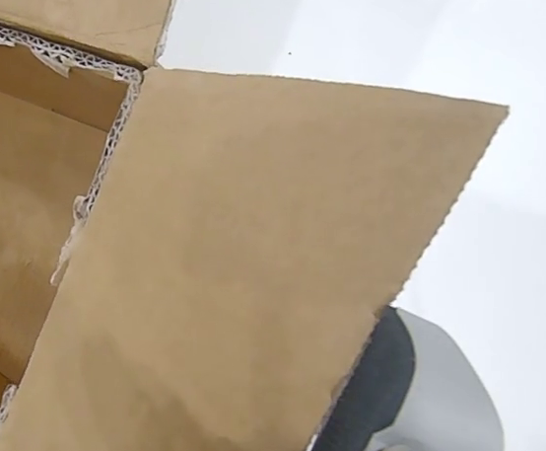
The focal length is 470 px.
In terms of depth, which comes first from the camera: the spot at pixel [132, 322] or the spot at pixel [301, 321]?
The spot at pixel [301, 321]
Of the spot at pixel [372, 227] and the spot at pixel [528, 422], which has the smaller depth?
The spot at pixel [372, 227]
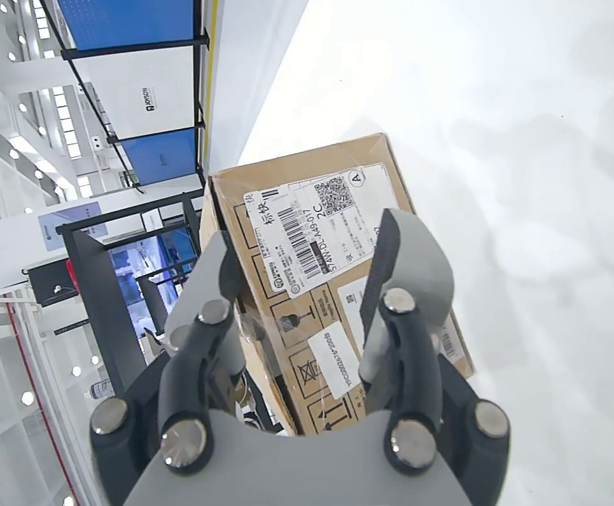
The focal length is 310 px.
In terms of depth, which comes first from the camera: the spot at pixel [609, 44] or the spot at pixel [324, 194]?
The spot at pixel [609, 44]
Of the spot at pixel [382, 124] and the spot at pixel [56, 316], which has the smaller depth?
The spot at pixel [382, 124]
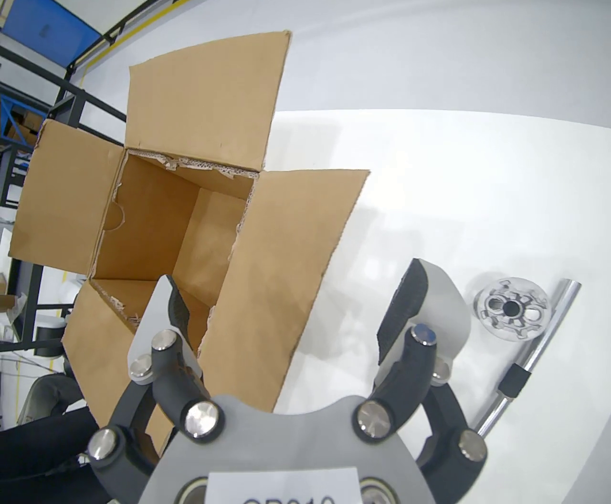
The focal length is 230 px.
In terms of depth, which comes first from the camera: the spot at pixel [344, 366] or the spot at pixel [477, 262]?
The spot at pixel [477, 262]
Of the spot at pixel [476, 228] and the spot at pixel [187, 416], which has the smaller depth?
The spot at pixel [187, 416]
